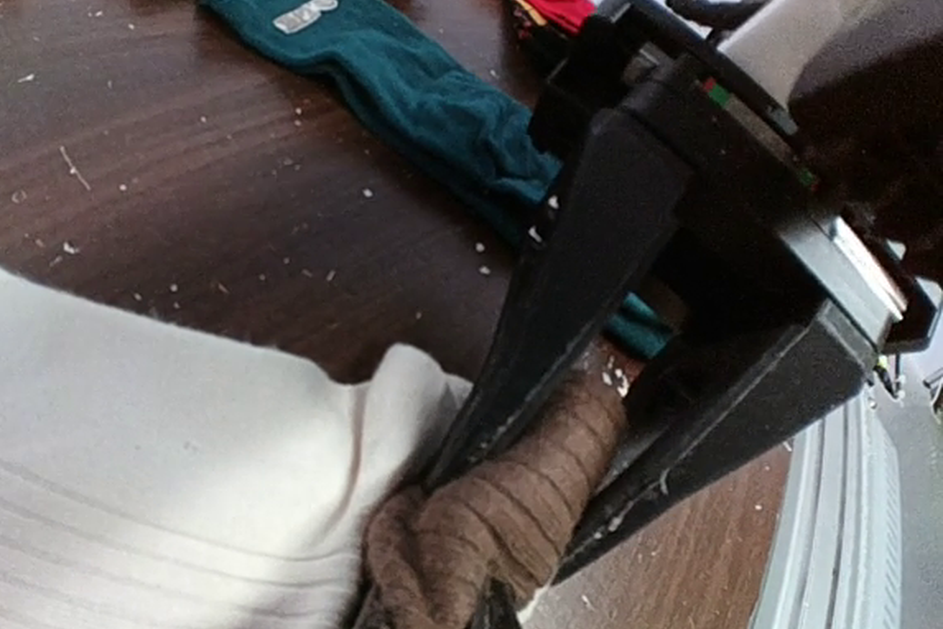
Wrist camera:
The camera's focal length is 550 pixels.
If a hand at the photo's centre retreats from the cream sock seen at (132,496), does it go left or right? Right.
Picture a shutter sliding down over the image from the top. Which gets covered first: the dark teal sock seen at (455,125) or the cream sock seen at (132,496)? The dark teal sock.
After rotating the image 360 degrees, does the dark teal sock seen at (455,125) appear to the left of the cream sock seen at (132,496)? No.
